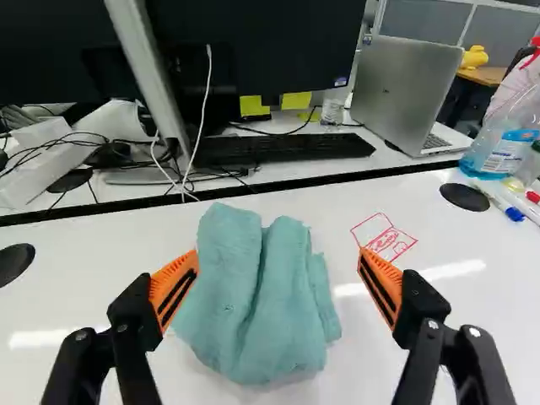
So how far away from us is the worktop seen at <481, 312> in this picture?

about 25.0 centimeters

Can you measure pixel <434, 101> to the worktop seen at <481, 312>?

about 40.1 centimeters

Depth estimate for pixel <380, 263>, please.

about 14.9 centimeters

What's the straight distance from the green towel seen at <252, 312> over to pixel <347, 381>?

about 11.8 centimeters

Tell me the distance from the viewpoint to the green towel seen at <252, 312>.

about 22.8 centimeters

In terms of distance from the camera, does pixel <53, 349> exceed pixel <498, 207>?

nope

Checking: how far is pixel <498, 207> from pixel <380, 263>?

about 43.5 centimeters

